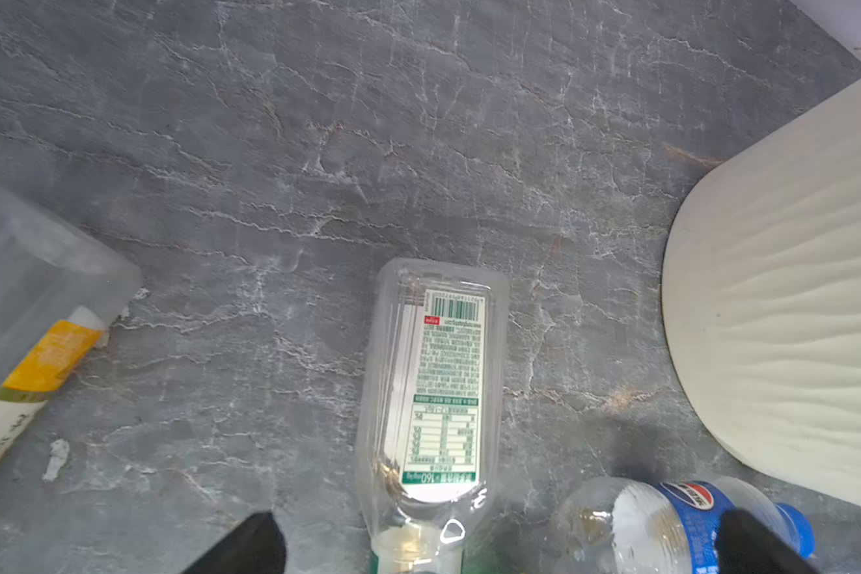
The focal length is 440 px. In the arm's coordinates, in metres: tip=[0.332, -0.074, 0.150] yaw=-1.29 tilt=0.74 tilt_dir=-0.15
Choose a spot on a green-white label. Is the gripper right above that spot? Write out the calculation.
Green-white label: at (444, 411)
Where the gripper would land: (410, 473)
Gap right in the image ≈ 0.012 m
Gap up in the image ≈ 0.021 m
Image right, in the arm's axes = (cos(yaw), sin(yaw)) = (cos(-1.29), sin(-1.29)) = (0.277, -0.961)
Image up, in the arm's axes = (-sin(yaw), cos(yaw)) = (0.961, 0.277)
Move = gap right × image right + gap up × image up = 0.012 × (0.277, -0.961) + 0.021 × (0.961, 0.277) = (0.024, -0.006) m
Target = tip + move = (0.332, -0.074) + (0.024, -0.006) = (0.356, -0.080) m
Distance to move = √(0.024² + (-0.006)²) = 0.025 m
Lined up (within 0.02 m)? 0.025 ≥ 0.02, so no
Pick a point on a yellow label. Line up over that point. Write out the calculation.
Yellow label: at (54, 356)
Where the gripper would land: (410, 473)
Gap right in the image ≈ -0.123 m
Gap up in the image ≈ 0.042 m
Image right, in the arm's axes = (cos(yaw), sin(yaw)) = (cos(-1.29), sin(-1.29)) = (0.277, -0.961)
Image up, in the arm's axes = (-sin(yaw), cos(yaw)) = (0.961, 0.277)
Move = gap right × image right + gap up × image up = -0.123 × (0.277, -0.961) + 0.042 × (0.961, 0.277) = (0.006, 0.130) m
Target = tip + move = (0.332, -0.074) + (0.006, 0.130) = (0.338, 0.056) m
Distance to move = √(0.006² + 0.130²) = 0.130 m
Lined up before the move (within 0.02 m)? 0.130 ≥ 0.02, so no
